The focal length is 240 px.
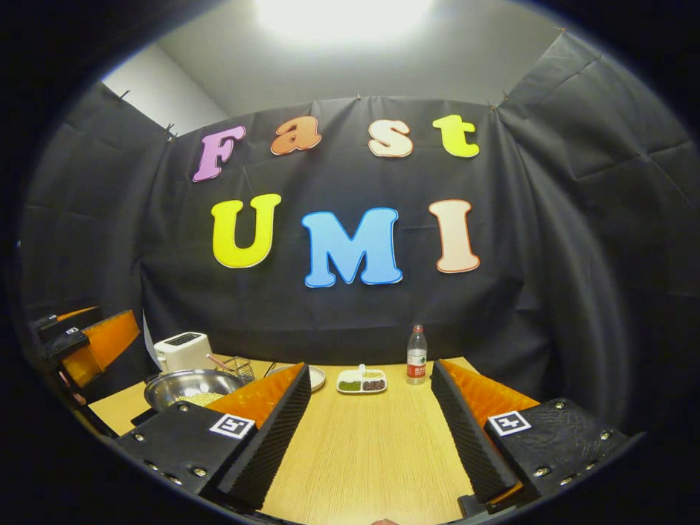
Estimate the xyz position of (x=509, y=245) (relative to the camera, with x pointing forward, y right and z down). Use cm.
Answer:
(78.7, 62.8, -7.9)

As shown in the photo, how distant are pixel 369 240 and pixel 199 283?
0.757 m

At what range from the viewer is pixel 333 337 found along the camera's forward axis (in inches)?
33.21

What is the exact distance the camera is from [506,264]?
0.782 meters

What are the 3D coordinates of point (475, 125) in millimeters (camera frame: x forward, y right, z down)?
(874, 602, -782)

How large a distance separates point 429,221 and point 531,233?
42.2 cm

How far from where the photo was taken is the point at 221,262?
89.5 cm

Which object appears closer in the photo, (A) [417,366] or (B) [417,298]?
(A) [417,366]

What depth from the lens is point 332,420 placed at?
482 mm

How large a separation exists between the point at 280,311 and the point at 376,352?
40.4 centimetres

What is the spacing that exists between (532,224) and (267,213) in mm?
1062

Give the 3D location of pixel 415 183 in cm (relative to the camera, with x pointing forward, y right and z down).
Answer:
(86.9, 25.4, -35.7)

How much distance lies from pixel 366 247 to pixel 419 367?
50.0 cm

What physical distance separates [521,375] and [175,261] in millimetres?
1600

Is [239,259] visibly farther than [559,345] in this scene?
Yes

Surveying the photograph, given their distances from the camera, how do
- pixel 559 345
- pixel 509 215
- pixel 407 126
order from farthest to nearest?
pixel 407 126
pixel 509 215
pixel 559 345

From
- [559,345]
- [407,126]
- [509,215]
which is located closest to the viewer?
[559,345]

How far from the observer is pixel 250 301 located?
88.1 cm

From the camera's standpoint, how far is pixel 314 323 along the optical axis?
0.855 m

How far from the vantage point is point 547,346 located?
62.6 centimetres

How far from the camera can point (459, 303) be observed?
2.629 feet

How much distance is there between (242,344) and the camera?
87.1cm
